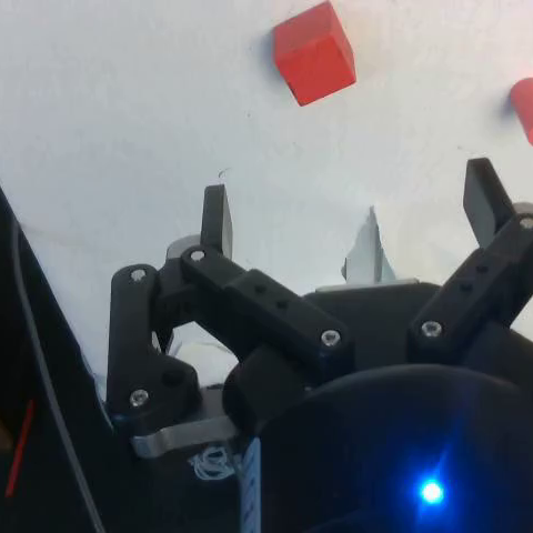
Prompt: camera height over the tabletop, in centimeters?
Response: The camera is at 51.8 cm.

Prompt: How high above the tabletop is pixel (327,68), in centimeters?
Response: It's 5.2 cm up.

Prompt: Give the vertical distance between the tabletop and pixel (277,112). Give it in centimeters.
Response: Its height is 0.0 cm.

